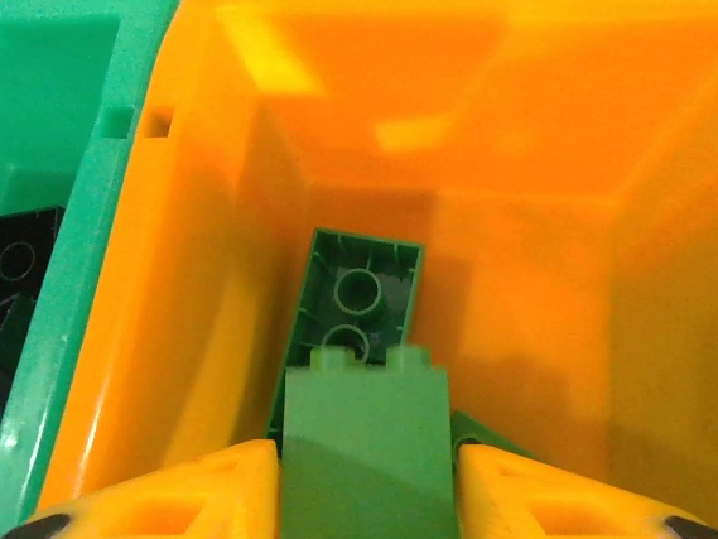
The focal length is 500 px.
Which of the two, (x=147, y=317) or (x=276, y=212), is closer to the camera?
(x=147, y=317)

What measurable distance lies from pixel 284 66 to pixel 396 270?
0.06 m

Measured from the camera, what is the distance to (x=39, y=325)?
0.09 m

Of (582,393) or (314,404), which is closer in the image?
(314,404)

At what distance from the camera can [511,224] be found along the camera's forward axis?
0.514 feet

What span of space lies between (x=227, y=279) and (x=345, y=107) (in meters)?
0.05

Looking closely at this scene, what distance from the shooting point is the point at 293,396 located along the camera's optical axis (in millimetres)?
91

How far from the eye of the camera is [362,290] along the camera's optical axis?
14.4 centimetres

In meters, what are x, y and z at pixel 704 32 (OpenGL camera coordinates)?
(0.061, 0.042, -0.087)

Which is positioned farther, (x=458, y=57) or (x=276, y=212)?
(x=276, y=212)

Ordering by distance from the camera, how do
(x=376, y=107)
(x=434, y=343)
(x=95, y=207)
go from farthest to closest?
(x=434, y=343) → (x=376, y=107) → (x=95, y=207)

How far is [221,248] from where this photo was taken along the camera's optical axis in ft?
0.37

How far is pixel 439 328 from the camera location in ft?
0.50

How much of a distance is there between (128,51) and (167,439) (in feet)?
0.26

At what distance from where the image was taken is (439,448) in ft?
0.29

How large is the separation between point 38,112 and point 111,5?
6.2 cm

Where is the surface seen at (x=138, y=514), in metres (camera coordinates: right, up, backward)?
(-0.031, -0.035, -0.069)

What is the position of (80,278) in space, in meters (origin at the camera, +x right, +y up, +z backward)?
(-0.050, -0.002, -0.089)

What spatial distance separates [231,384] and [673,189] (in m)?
0.11

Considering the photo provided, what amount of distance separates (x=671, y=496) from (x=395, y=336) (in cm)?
7.3

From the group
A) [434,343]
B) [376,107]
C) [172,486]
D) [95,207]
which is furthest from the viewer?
[434,343]

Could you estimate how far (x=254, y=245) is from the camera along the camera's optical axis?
130 mm

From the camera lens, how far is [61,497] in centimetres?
7.8
